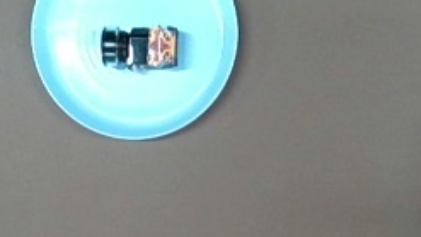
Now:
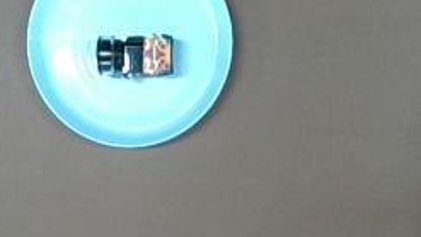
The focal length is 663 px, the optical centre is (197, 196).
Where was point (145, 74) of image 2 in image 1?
[150, 66]
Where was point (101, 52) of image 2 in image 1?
[106, 43]
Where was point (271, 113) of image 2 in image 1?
[275, 108]
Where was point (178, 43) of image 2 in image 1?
[183, 36]
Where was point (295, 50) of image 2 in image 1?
[301, 45]
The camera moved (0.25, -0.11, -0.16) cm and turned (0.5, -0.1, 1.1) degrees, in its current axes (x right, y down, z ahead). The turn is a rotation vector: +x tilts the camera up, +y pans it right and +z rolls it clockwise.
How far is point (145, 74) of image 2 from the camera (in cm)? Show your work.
In image 1: (150, 66)
Lens distortion: small
Without the rotation = (150, 66) rotated by (-0.5, 0.1, -1.1) degrees = (149, 73)
Disparity in x = 149 − 145 = 4 px, too small to triangulate
Depth ≈ 59.0 cm
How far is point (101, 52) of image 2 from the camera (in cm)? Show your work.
In image 1: (106, 43)
Lens distortion: small
Without the rotation = (106, 43) rotated by (-0.5, 0.1, -1.1) degrees = (104, 51)
Disparity in x = 104 − 101 = 3 px, too small to triangulate
Depth ≈ 58.3 cm
